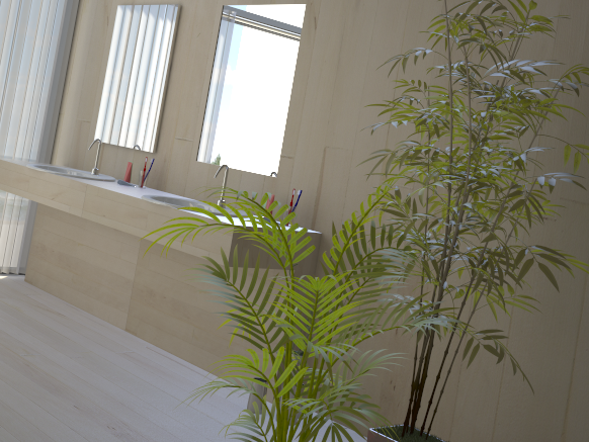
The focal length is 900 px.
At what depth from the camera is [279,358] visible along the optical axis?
2367mm

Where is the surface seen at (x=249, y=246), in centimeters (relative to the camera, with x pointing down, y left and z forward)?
(11, 19, 385)

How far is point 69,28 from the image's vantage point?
577 centimetres

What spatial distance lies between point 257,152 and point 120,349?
120cm

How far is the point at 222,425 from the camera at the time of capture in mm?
3673

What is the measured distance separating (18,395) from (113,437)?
19.7 inches

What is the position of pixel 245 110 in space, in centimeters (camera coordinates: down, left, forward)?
(-57, 25, 459)

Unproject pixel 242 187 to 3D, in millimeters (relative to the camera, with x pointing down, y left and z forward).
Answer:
(-170, 265, 4559)

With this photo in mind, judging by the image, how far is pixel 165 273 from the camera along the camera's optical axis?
4.74 meters

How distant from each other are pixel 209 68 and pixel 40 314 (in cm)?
165

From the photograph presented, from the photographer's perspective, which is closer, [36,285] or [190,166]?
[190,166]

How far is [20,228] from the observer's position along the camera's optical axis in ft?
19.1

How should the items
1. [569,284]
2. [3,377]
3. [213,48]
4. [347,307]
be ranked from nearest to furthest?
1. [347,307]
2. [569,284]
3. [3,377]
4. [213,48]

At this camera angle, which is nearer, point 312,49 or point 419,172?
point 419,172

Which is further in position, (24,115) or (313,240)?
(24,115)

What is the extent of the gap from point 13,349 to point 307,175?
1.58 meters

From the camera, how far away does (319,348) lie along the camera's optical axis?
2.26m

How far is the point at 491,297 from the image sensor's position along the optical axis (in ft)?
10.5

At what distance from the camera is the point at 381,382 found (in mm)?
3851

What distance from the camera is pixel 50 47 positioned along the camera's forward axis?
18.8 ft

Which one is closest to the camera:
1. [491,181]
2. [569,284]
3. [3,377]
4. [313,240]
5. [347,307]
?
[347,307]

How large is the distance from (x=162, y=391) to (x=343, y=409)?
178 cm

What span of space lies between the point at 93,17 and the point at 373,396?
3.23 meters
